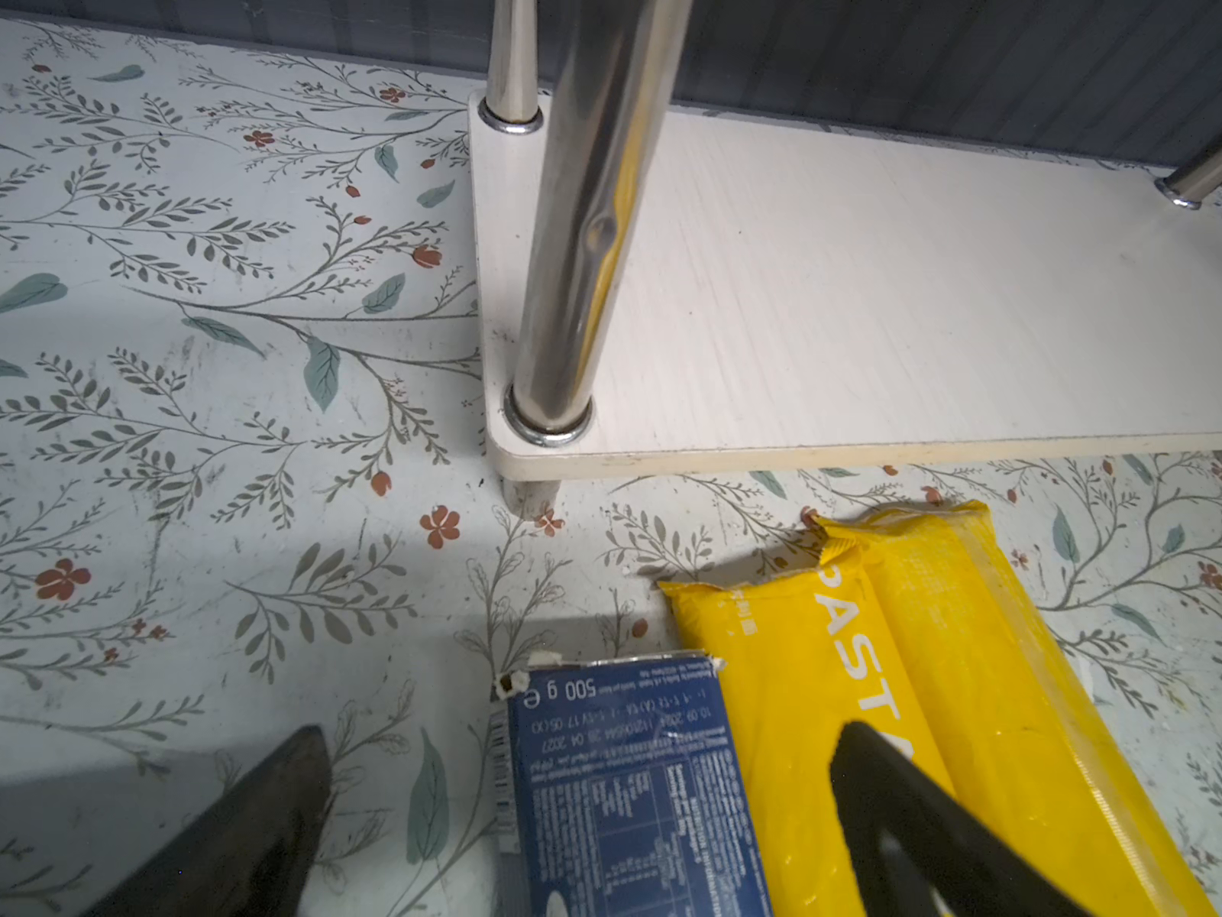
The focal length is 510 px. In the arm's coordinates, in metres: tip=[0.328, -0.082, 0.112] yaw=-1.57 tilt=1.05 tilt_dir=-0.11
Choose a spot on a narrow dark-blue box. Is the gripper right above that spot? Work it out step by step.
Narrow dark-blue box: at (623, 807)
Where the gripper would land: (540, 770)
Offset right in the image ≈ 0.025 m
Offset up in the image ≈ -0.008 m
Image right, in the arm's axes = (cos(yaw), sin(yaw)) = (cos(-1.57), sin(-1.57)) = (0.001, -1.000)
Image up, in the arm's axes = (-sin(yaw), cos(yaw)) = (1.000, 0.001)
Move = offset right * image right + offset up * image up = 0.025 * (0.001, -1.000) + (-0.008) * (1.000, 0.001) = (-0.008, -0.025) m
Target = tip + move = (0.328, -0.082) + (-0.008, -0.025) = (0.320, -0.107) m
Length of the move = sqrt((-0.008)^2 + (-0.025)^2) = 0.026 m
Lined up (within 0.02 m)? 0.026 >= 0.02, so no
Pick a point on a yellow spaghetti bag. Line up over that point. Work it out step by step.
Yellow spaghetti bag: at (1046, 781)
Where the gripper would land: (540, 770)
Offset right in the image ≈ 0.180 m
Offset up in the image ≈ -0.002 m
Image right, in the arm's axes = (cos(yaw), sin(yaw)) = (cos(-1.57), sin(-1.57)) = (0.001, -1.000)
Image up, in the arm's axes = (-sin(yaw), cos(yaw)) = (1.000, 0.001)
Move = offset right * image right + offset up * image up = 0.180 * (0.001, -1.000) + (-0.002) * (1.000, 0.001) = (-0.002, -0.180) m
Target = tip + move = (0.328, -0.082) + (-0.002, -0.180) = (0.326, -0.262) m
Length of the move = sqrt((-0.002)^2 + (-0.180)^2) = 0.180 m
Lined up before the move (within 0.02 m)? 0.180 >= 0.02, so no
